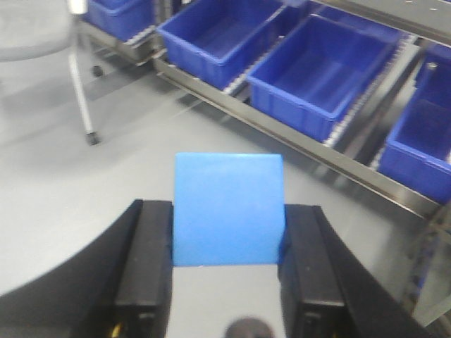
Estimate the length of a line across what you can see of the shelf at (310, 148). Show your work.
True size ≈ 118.2 cm
Endpoints: (156, 68), (432, 213)
Apparent size = sqrt((432 - 156)^2 + (213 - 68)^2) = 312 px
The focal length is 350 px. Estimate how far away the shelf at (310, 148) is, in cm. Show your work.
Depth = focal length * true size / apparent size = 350 * 118.2 / 312 = 132.6 cm
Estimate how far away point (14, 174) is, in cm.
130.2
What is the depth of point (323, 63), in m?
1.44
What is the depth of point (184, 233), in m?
0.12
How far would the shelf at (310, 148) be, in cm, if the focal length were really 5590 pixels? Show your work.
Depth = focal length * true size / apparent size = 5590 * 118.2 / 312 = 2117.8 cm
